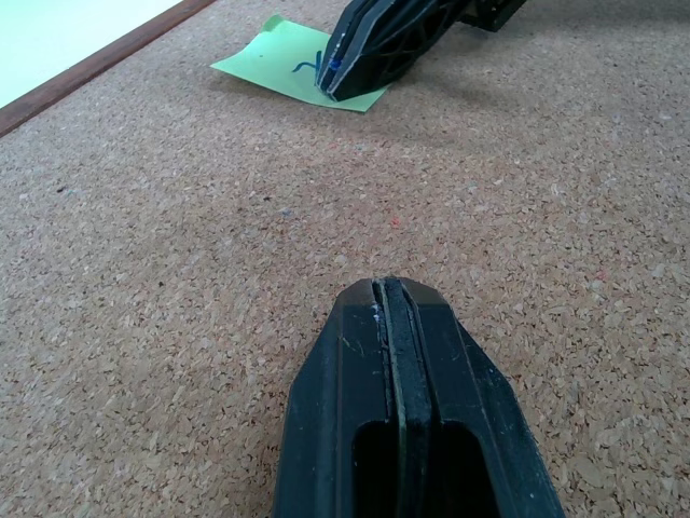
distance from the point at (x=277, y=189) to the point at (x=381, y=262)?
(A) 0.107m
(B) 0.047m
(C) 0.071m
(B) 0.047m

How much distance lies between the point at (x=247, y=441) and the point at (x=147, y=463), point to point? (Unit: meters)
0.022m

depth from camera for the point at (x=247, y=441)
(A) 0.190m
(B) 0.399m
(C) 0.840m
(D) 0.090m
(D) 0.090m

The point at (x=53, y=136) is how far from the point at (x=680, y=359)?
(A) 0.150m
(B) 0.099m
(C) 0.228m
(C) 0.228m

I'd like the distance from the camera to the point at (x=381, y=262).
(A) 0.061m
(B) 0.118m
(B) 0.118m

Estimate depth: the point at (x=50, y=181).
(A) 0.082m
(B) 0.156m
(B) 0.156m

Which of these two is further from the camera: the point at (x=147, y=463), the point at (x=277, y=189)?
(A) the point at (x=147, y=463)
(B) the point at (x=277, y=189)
(B) the point at (x=277, y=189)

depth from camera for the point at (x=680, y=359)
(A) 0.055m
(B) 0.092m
(B) 0.092m

